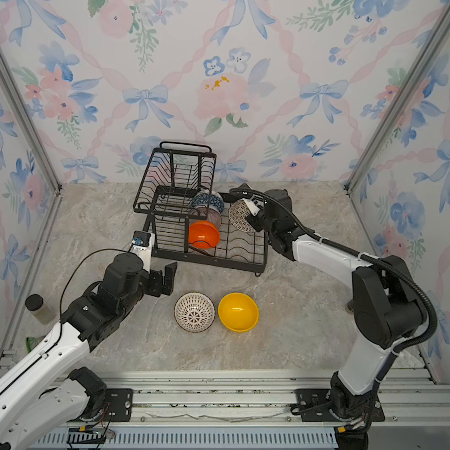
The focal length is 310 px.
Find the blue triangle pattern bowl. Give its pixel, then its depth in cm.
(209, 198), 111.2 cm
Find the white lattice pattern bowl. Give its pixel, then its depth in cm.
(194, 310), 89.6 cm
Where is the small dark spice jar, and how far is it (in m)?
(34, 302), 0.823 m
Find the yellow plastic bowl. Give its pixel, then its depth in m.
(238, 312), 0.869 m
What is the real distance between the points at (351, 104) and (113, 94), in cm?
76.7
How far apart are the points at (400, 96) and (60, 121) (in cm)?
109.0
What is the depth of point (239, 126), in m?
1.067
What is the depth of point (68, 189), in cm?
123.2
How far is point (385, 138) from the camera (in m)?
1.056
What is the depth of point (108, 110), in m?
1.021
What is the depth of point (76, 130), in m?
1.074
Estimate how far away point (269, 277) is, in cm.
98.3
